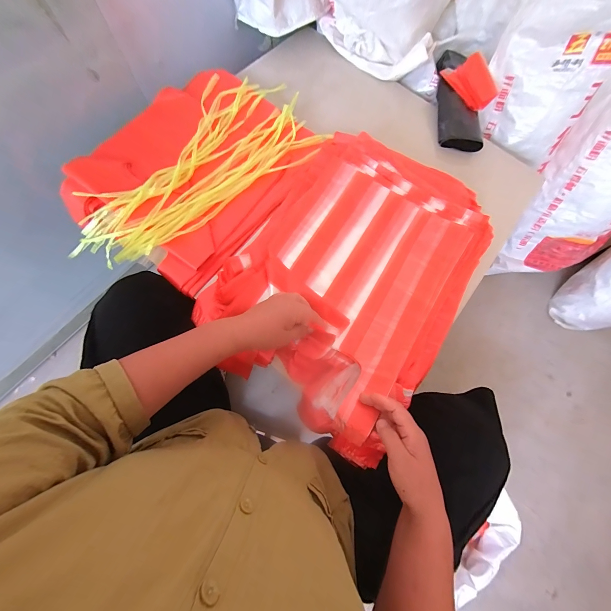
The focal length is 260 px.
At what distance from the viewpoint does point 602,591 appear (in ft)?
2.538

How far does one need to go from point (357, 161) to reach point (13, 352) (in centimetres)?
116.1

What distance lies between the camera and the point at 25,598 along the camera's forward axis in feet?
0.498

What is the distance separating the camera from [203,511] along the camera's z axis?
0.242 metres

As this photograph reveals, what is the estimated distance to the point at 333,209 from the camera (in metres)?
0.529

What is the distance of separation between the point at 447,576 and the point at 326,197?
0.591 m

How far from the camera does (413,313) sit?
476 millimetres

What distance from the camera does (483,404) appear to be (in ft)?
1.552

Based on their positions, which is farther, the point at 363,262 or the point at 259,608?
the point at 363,262

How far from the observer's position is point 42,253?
0.802 m

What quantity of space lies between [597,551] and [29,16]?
6.260 feet

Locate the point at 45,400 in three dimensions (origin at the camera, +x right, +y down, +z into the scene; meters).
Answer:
(-0.266, 0.097, 0.269)

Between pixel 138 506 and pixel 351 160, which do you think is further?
pixel 351 160

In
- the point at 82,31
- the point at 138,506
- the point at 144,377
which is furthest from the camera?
the point at 82,31

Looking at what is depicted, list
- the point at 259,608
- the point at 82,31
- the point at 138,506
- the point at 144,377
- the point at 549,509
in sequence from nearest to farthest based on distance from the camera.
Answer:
the point at 259,608 < the point at 138,506 < the point at 144,377 < the point at 82,31 < the point at 549,509

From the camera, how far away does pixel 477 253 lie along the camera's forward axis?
52.3 centimetres

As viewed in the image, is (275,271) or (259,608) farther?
(275,271)

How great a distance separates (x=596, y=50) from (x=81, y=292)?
1512mm

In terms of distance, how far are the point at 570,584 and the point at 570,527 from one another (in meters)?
0.145

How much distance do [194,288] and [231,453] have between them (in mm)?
310

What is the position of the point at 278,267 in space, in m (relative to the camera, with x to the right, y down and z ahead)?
(-0.050, -0.069, 0.482)

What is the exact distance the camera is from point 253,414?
88.0 centimetres

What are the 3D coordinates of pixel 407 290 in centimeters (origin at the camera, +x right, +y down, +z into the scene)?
(19.0, -2.8, 48.7)
